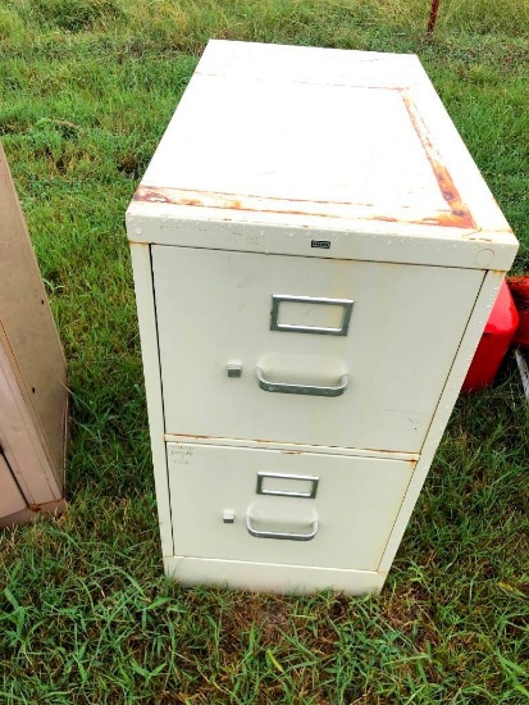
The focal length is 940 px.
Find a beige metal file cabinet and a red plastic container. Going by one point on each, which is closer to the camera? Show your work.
Beige metal file cabinet: at (304, 310), depth ≈ 111.6 cm
Red plastic container: at (493, 342), depth ≈ 178.0 cm
Compare the depths: 111.6 < 178.0
Answer: beige metal file cabinet
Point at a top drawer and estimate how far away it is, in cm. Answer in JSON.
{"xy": [306, 346], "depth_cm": 114.8}
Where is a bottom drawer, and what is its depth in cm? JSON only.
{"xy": [282, 505], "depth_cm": 136.8}
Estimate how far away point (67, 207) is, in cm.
230.3
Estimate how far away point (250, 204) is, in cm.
107.7
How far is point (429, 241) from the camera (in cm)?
105.1
